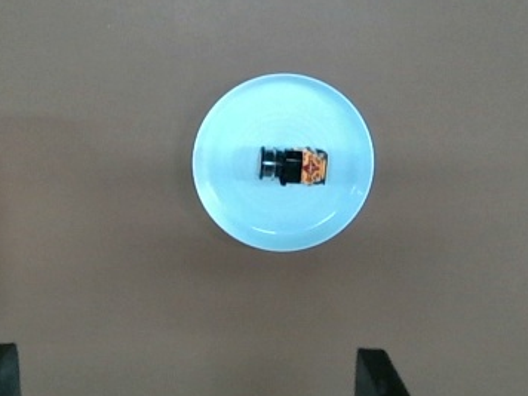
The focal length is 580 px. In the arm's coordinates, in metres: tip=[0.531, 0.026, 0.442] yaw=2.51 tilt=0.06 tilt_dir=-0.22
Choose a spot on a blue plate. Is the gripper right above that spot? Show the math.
Blue plate: pixel (275, 110)
Spot straight below the gripper: (238, 152)
Gap right in the picture ≈ 0.038 m
Gap up in the picture ≈ 0.043 m
Picture right, in the arm's axes = (cos(yaw), sin(yaw)) = (cos(2.51), sin(2.51)) = (-0.807, 0.590)
Picture up, in the arm's axes = (-sin(yaw), cos(yaw)) = (-0.590, -0.807)
Move = gap right · picture right + gap up · picture up = 0.038 · (-0.807, 0.590) + 0.043 · (-0.590, -0.807) = (-0.056, -0.012) m
New position = tip + move = (0.531, 0.026) + (-0.056, -0.012) = (0.475, 0.014) m
Length of the move = √((-0.056)² + (-0.012)²) = 0.057 m
Lined up (within 0.02 m)? 0.057 ≥ 0.02, so no
